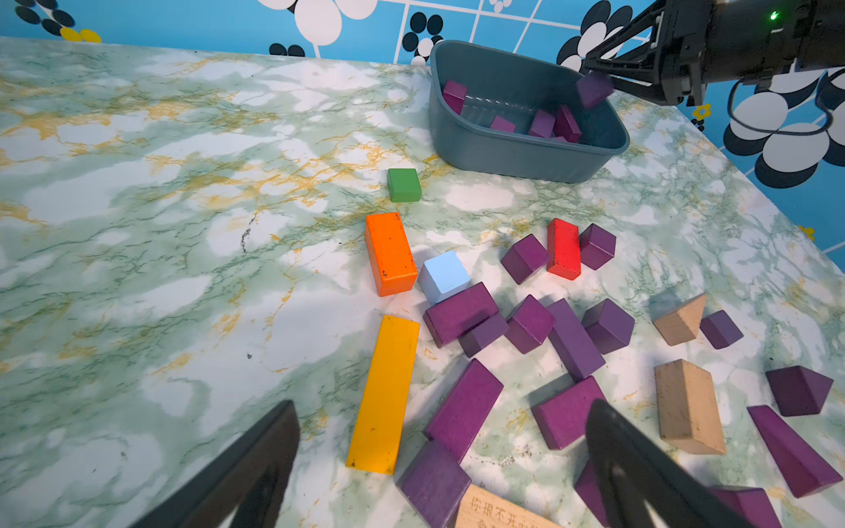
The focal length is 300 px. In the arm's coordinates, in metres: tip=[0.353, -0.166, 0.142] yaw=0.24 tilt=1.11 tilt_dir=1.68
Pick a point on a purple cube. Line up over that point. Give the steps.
Purple cube: pixel (459, 419)
Where the gripper would land: (390, 443)
Offset right in the picture ~ 0.046 m
Offset up in the picture ~ 0.015 m
Picture right, in the arm's axes = (cos(yaw), sin(yaw)) = (cos(0.24), sin(0.24)) = (0.971, 0.238)
Picture up, in the arm's axes = (-sin(yaw), cos(yaw)) = (-0.238, 0.971)
Move = offset right * picture right + offset up * picture up = 0.046 * (0.971, 0.238) + 0.015 * (-0.238, 0.971) = (0.041, 0.026) m
New position = tip + move = (0.353, -0.166) + (0.041, 0.026) = (0.394, -0.140) m
Length of the move = sqrt(0.041**2 + 0.026**2) = 0.049 m
Lined up before the move (within 0.02 m)? 0.049 >= 0.02, so no
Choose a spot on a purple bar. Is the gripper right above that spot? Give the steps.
Purple bar: pixel (464, 310)
Where the gripper would land: (390, 443)
Offset right in the picture ~ 0.054 m
Offset up in the picture ~ 0.089 m
Picture right, in the arm's axes = (cos(yaw), sin(yaw)) = (cos(0.24), sin(0.24)) = (0.971, 0.238)
Picture up, in the arm's axes = (-sin(yaw), cos(yaw)) = (-0.238, 0.971)
Move = offset right * picture right + offset up * picture up = 0.054 * (0.971, 0.238) + 0.089 * (-0.238, 0.971) = (0.031, 0.099) m
New position = tip + move = (0.353, -0.166) + (0.031, 0.099) = (0.384, -0.067) m
Length of the move = sqrt(0.031**2 + 0.099**2) = 0.104 m
Lined up (within 0.02 m)? 0.104 >= 0.02, so no
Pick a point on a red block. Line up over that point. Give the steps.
Red block: pixel (564, 246)
Where the gripper would land: (390, 443)
Offset right in the picture ~ 0.167 m
Offset up in the picture ~ 0.168 m
Picture right, in the arm's axes = (cos(yaw), sin(yaw)) = (cos(0.24), sin(0.24)) = (0.971, 0.238)
Picture up, in the arm's axes = (-sin(yaw), cos(yaw)) = (-0.238, 0.971)
Move = offset right * picture right + offset up * picture up = 0.167 * (0.971, 0.238) + 0.168 * (-0.238, 0.971) = (0.122, 0.203) m
New position = tip + move = (0.353, -0.166) + (0.122, 0.203) = (0.475, 0.037) m
Length of the move = sqrt(0.122**2 + 0.203**2) = 0.237 m
Lined up before the move (within 0.02 m)? 0.237 >= 0.02, so no
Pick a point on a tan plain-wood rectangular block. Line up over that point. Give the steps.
Tan plain-wood rectangular block: pixel (688, 409)
Where the gripper would land: (390, 443)
Offset right in the picture ~ 0.232 m
Offset up in the picture ~ 0.023 m
Picture right, in the arm's axes = (cos(yaw), sin(yaw)) = (cos(0.24), sin(0.24)) = (0.971, 0.238)
Picture up, in the arm's axes = (-sin(yaw), cos(yaw)) = (-0.238, 0.971)
Move = offset right * picture right + offset up * picture up = 0.232 * (0.971, 0.238) + 0.023 * (-0.238, 0.971) = (0.220, 0.078) m
New position = tip + move = (0.353, -0.166) + (0.220, 0.078) = (0.573, -0.088) m
Length of the move = sqrt(0.220**2 + 0.078**2) = 0.233 m
Lined up before the move (within 0.02 m)? 0.233 >= 0.02, so no
